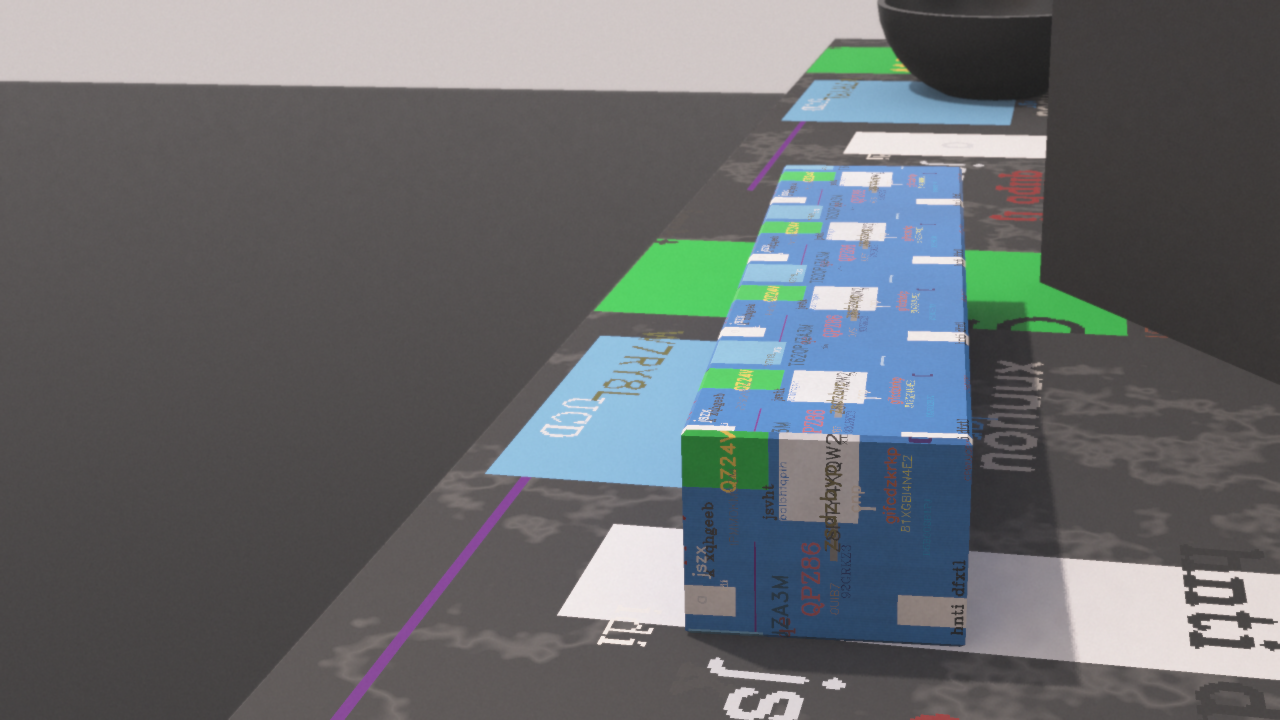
Work out how far the point at (1041, 30) is from the camera's viewpoint. In cm, please. Roughly is fine.

68 cm

How far do you reckon the bowl at pixel (973, 45) is from the point at (506, 120) (cm)? Roughly is fine.

430 cm

In this image, is the bowl at pixel (973, 45) over 33 cm away from the camera?

yes

Find the distance between the box at pixel (838, 420) and the camera. In cm, please. Roughly is fine.

28 cm

The box at pixel (838, 420) to the point at (1162, 312), how far (cm)? Roughly is fine.

18 cm

Which one's nearer, the point at (1162, 312) or the point at (742, 421)?

the point at (742, 421)

